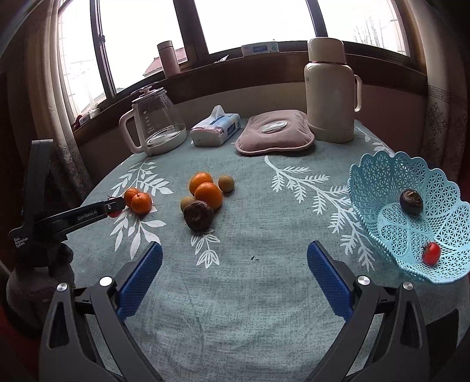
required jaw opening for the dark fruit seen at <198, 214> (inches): 1.6
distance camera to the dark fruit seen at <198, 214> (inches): 9.1
